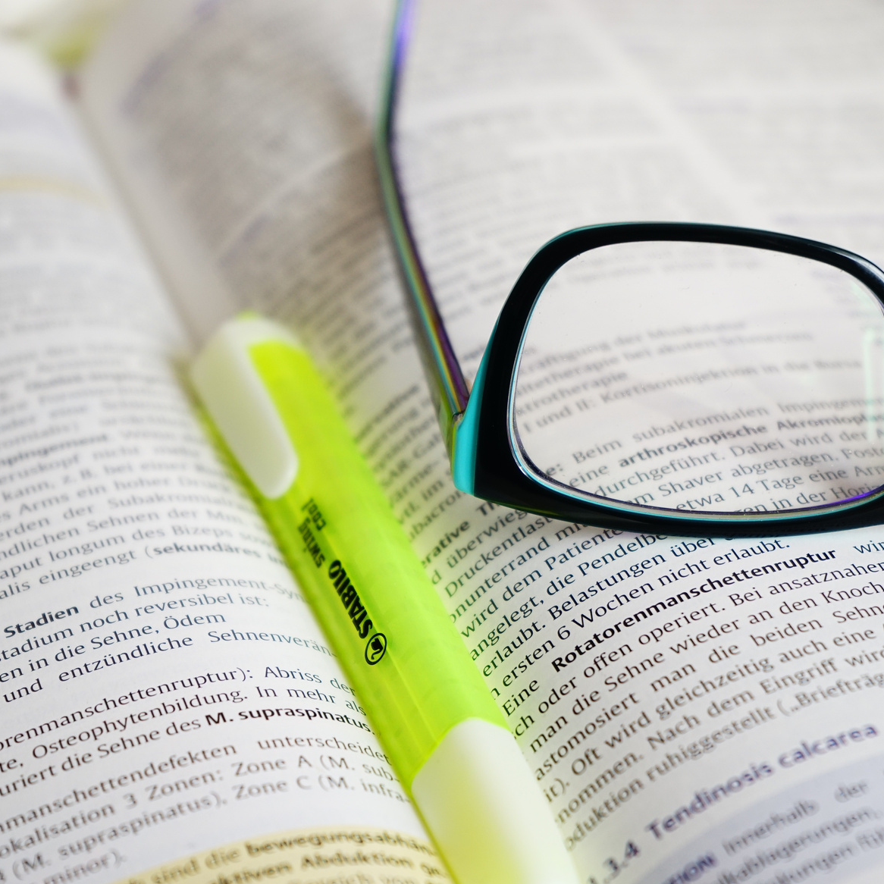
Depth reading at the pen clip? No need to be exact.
0.17m

